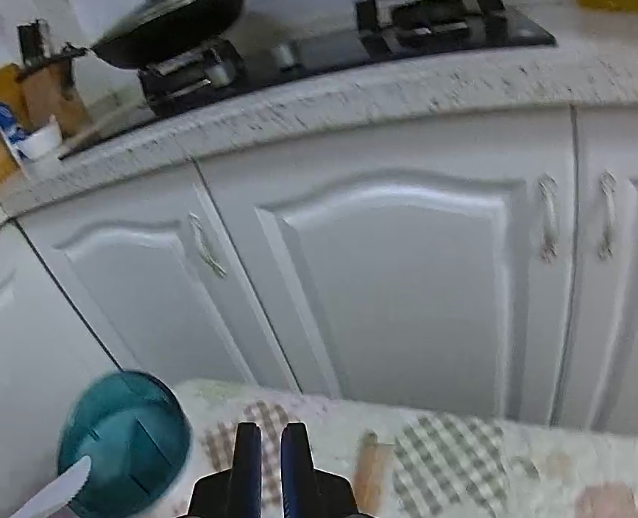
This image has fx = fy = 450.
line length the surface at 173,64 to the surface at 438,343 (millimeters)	673
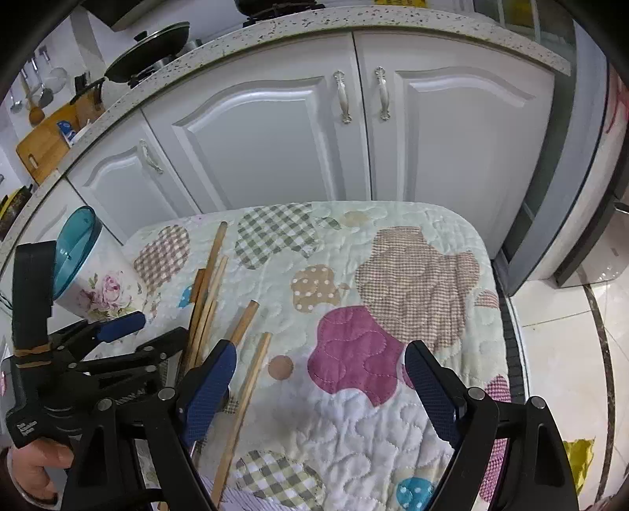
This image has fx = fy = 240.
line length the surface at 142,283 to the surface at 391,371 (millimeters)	313
